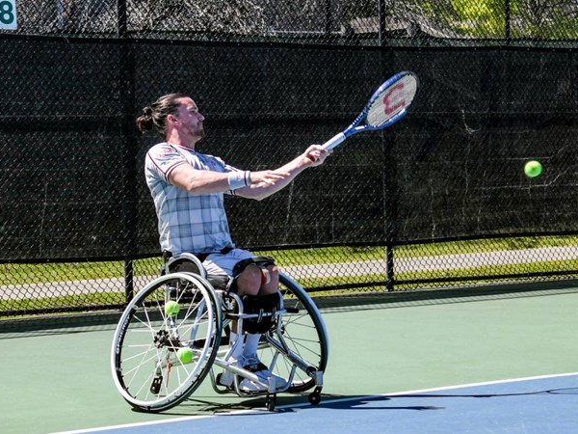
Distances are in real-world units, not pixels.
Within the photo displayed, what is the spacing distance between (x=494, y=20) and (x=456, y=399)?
42.4 ft

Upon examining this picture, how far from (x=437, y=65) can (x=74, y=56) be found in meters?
3.61

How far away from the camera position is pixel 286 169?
9.28m

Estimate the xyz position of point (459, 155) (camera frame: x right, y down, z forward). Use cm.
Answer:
(142, -51, 1742)

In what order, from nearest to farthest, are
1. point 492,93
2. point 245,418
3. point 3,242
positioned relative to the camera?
point 245,418, point 3,242, point 492,93

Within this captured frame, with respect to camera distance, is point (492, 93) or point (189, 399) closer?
point (189, 399)

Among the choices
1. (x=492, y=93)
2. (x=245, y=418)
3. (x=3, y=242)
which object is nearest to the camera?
(x=245, y=418)

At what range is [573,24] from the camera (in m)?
20.6

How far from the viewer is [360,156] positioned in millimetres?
16740

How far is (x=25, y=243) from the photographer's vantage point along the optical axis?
14772 millimetres

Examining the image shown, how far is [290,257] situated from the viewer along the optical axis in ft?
69.3

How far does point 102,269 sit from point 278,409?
406 inches

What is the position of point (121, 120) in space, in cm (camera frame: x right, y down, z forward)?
(-122, -71, 1525)

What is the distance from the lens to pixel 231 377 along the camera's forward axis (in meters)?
10.1

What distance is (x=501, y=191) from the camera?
1773cm

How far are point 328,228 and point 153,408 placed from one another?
723cm

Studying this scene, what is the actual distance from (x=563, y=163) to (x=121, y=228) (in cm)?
470

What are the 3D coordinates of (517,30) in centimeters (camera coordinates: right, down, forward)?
(241, -196, 2200)

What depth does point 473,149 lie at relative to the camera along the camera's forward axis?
17495 millimetres

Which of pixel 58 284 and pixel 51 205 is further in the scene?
pixel 58 284

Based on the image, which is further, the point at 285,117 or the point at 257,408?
the point at 285,117

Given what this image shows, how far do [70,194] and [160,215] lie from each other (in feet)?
16.0

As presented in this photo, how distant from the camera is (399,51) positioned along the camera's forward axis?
1696 centimetres
